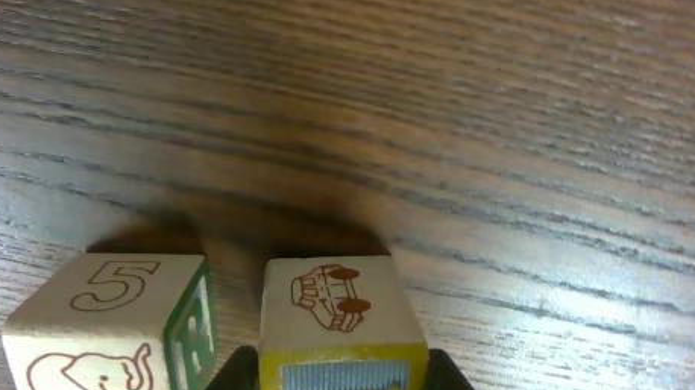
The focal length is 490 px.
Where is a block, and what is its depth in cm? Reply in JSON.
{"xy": [111, 333], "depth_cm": 8.6}
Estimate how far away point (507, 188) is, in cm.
10.7
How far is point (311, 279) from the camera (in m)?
0.101
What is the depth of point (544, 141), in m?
0.103
